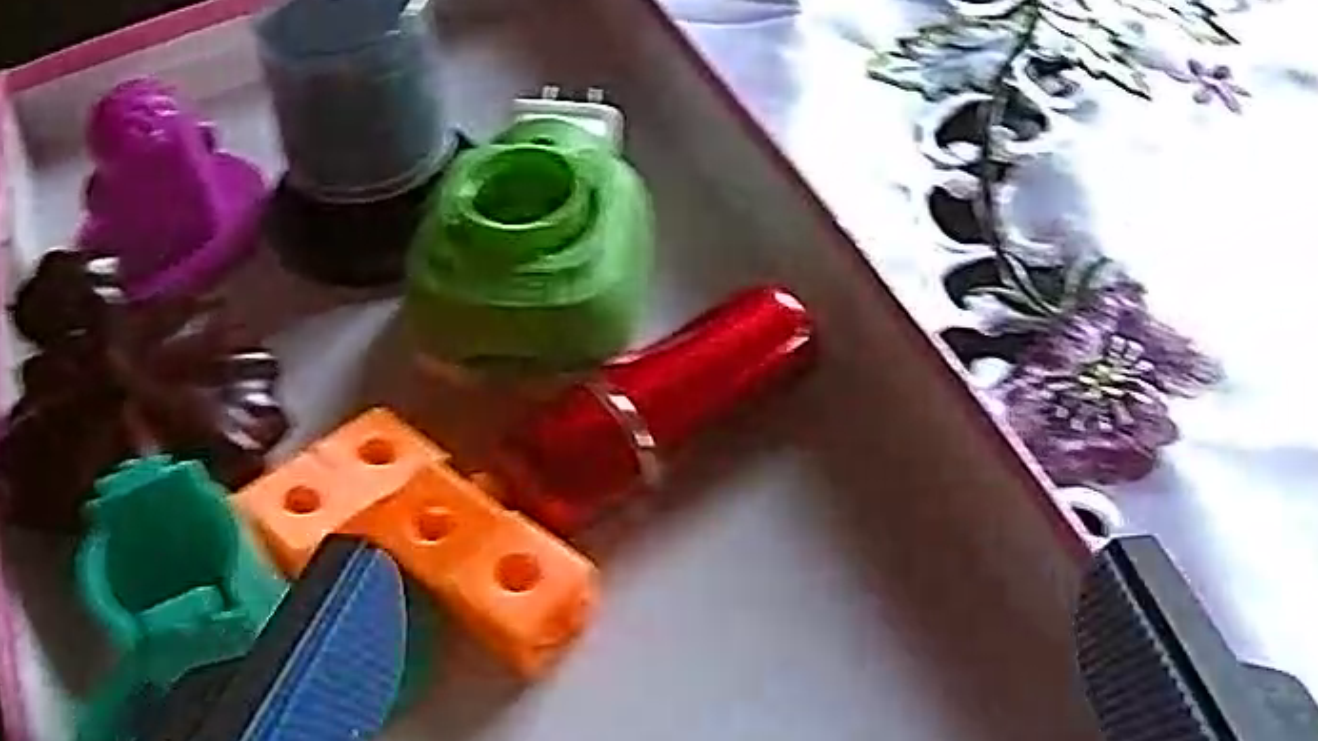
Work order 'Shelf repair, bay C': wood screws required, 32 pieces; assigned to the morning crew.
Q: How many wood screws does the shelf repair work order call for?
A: It calls for 32 wood screws.
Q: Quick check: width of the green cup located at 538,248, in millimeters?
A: 51
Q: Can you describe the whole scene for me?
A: A gripper with two dark jaws reaches over a white box with a pink rim that holds a jumble of colourful plastic objects, including green, red, orange and purple ones. The box sits beside a white cloth decorated with purple flowers and leaves.
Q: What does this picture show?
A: It shows a gripper's view of a pink-rimmed box of small colourful plastic items next to a flower-patterned cloth.
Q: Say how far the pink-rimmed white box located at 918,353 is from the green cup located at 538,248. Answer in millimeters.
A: 81
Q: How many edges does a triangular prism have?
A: A triangular prism has nine edges.
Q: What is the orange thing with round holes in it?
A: It looks like a plastic toy block.
